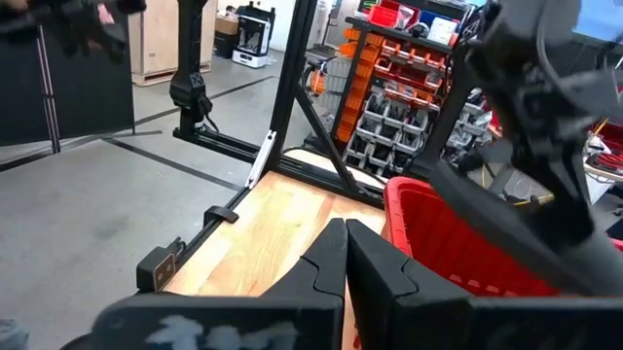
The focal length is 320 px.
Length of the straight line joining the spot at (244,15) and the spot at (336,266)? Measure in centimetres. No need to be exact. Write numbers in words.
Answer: five hundred thirty-eight centimetres
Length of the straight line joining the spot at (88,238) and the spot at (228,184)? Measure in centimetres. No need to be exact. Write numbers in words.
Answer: eighty-four centimetres
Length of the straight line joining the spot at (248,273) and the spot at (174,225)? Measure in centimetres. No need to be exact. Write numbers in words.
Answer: one hundred thirty centimetres
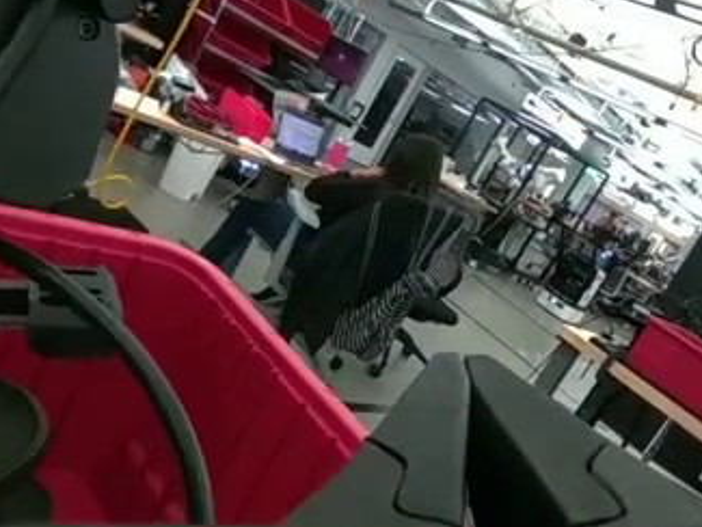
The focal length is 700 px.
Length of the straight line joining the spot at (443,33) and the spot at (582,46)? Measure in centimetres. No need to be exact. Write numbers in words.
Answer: one hundred six centimetres
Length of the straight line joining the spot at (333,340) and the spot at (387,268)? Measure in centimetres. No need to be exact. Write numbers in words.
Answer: forty-one centimetres
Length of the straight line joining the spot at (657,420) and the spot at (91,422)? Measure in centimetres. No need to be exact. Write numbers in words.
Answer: two hundred forty-two centimetres
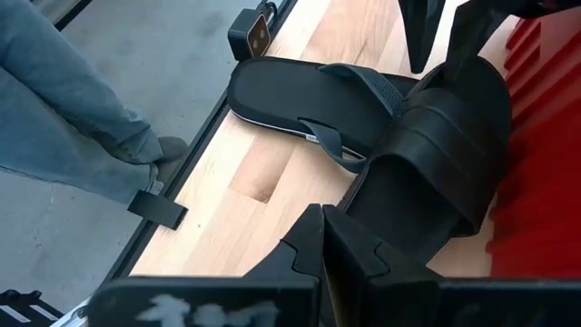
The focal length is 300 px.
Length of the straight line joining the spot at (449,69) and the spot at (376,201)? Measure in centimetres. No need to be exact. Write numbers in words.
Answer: twelve centimetres
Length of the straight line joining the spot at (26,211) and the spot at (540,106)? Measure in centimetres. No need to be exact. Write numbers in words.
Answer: one hundred sixty-nine centimetres
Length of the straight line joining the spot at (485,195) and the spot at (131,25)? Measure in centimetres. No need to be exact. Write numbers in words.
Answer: one hundred eighty-one centimetres
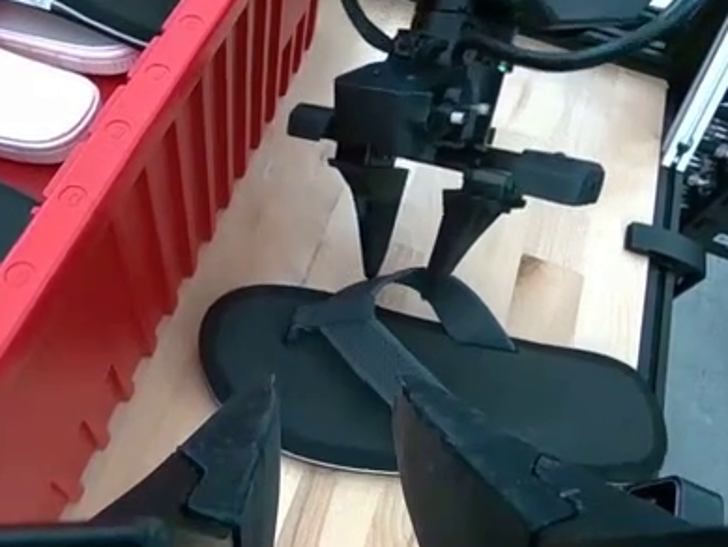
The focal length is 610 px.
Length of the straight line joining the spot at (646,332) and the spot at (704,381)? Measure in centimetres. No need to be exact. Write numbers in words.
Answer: one hundred nineteen centimetres
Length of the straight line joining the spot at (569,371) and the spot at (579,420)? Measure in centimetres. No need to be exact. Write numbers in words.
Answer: three centimetres
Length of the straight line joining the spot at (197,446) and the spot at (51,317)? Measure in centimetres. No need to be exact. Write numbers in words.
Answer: thirteen centimetres
